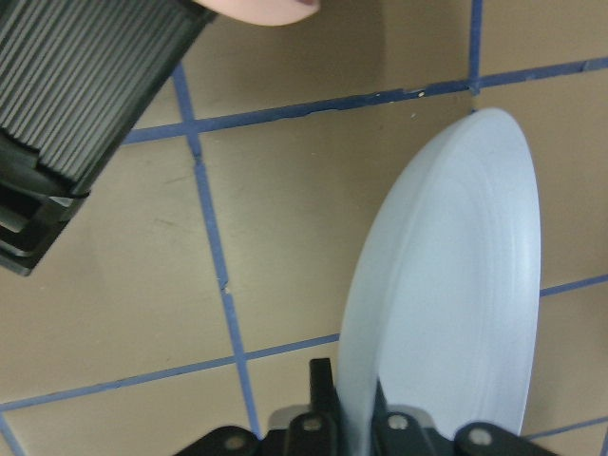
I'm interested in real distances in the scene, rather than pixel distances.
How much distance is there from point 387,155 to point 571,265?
0.866 ft

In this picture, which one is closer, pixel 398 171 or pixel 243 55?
pixel 243 55

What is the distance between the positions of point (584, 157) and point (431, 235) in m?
0.332

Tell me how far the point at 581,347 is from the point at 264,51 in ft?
1.688

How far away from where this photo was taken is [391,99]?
0.371 m

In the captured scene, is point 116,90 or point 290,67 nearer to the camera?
point 116,90

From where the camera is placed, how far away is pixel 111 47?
0.301m

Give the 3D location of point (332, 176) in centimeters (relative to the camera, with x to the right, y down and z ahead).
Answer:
(2.3, -4.8, 39.1)

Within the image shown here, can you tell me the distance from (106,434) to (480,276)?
1.409ft

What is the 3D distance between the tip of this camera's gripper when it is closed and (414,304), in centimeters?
5.9

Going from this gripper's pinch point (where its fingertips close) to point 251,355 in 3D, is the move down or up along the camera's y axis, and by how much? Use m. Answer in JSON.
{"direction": "down", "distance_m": 0.073}

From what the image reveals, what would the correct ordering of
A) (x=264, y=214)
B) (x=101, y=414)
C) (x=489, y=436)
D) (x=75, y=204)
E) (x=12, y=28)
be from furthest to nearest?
(x=101, y=414) → (x=264, y=214) → (x=75, y=204) → (x=12, y=28) → (x=489, y=436)

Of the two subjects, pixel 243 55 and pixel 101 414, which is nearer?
pixel 243 55

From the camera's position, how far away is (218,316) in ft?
1.411

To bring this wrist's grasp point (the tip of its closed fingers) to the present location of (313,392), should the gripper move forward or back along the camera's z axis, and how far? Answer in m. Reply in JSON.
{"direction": "back", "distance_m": 0.026}

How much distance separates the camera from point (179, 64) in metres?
0.323

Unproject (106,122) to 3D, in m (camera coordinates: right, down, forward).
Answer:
(-0.146, -0.079, 0.322)

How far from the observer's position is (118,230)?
1.229 ft

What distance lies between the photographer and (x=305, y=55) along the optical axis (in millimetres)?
343

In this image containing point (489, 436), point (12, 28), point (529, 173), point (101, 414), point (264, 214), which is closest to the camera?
point (489, 436)

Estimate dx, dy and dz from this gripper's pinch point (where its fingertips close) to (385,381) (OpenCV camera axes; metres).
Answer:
(0.021, 0.007, 0.028)

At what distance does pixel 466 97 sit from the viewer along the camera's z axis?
1.255 ft

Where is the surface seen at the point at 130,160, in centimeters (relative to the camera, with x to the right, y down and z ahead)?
(-14.0, -5.6, 35.2)

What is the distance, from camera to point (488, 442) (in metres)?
0.102

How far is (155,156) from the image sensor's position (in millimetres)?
354

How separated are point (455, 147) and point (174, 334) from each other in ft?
1.163

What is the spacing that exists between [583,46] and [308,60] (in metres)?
0.245
